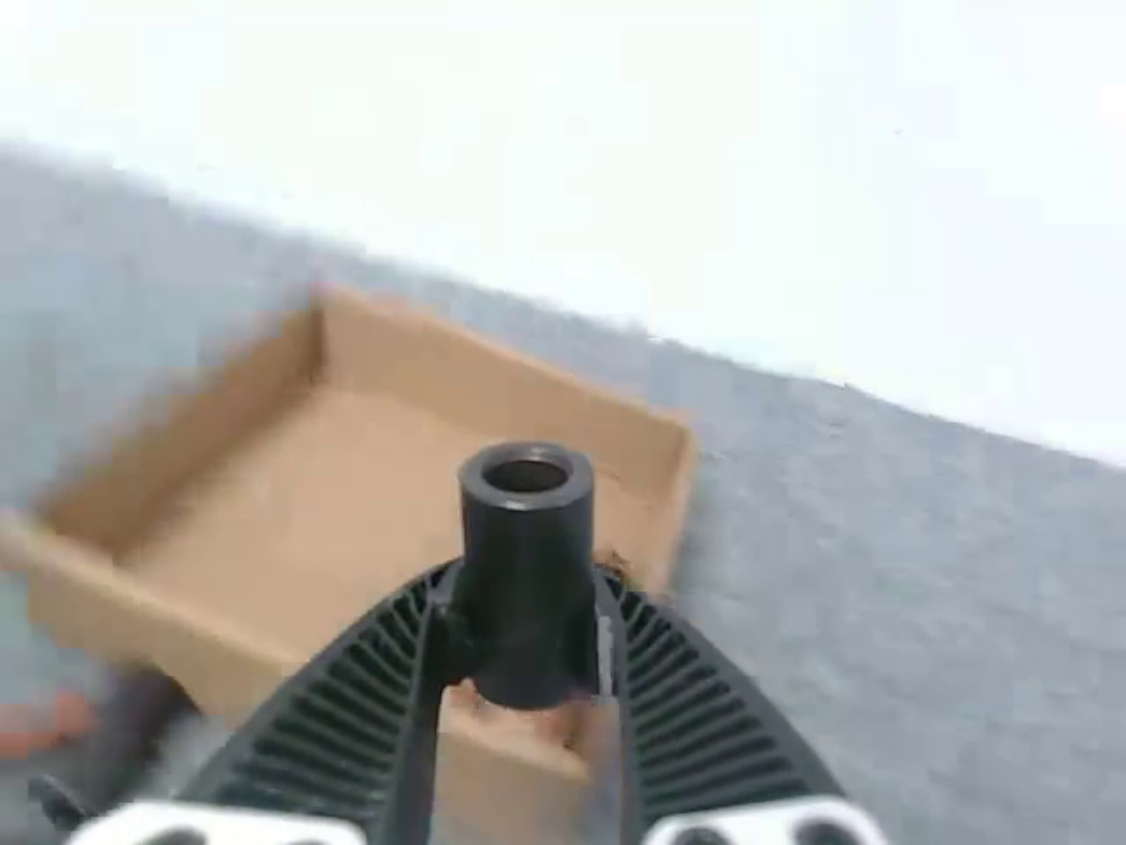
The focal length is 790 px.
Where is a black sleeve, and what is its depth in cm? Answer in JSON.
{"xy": [525, 560], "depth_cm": 10.4}
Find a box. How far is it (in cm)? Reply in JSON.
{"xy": [511, 382], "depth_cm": 30.4}
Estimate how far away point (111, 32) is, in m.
0.391
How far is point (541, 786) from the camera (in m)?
0.182
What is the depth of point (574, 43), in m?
0.359
